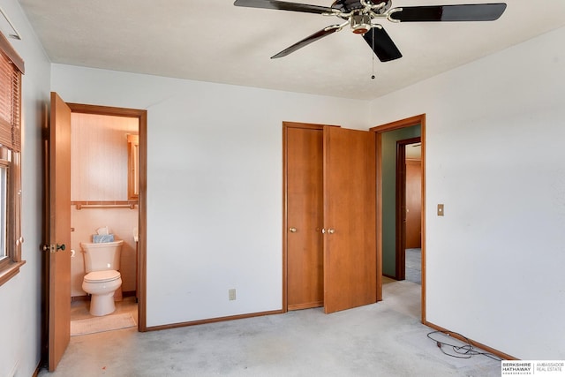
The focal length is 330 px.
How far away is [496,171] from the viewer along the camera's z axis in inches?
105

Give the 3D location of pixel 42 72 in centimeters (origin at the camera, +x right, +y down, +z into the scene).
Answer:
(-185, -89, 258)

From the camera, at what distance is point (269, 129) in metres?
3.61

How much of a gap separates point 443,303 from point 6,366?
10.7ft

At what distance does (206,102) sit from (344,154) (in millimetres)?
1577

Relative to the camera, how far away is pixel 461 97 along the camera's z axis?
2961 millimetres

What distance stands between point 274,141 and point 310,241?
1201 millimetres

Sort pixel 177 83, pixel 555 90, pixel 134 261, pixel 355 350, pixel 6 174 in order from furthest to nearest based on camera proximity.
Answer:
1. pixel 134 261
2. pixel 177 83
3. pixel 355 350
4. pixel 555 90
5. pixel 6 174

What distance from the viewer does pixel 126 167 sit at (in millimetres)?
4168

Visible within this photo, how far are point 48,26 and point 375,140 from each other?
328cm

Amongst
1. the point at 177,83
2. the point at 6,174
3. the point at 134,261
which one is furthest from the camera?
the point at 134,261

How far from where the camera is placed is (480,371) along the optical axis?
2.39 meters

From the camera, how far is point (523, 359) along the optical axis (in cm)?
244

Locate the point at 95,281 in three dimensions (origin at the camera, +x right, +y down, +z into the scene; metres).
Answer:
(-1.92, 0.95, 3.43)

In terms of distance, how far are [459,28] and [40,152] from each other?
10.3ft

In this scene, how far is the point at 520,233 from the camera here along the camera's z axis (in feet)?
8.18

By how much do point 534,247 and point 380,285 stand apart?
6.16 ft

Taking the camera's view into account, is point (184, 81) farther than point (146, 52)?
Yes

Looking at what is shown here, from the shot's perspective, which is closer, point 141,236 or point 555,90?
point 555,90

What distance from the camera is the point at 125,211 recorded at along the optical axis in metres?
4.17

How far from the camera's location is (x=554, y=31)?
90.1 inches

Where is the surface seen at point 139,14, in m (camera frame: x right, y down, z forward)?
(-0.90, -1.09, 2.10)

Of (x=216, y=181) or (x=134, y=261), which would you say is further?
(x=134, y=261)
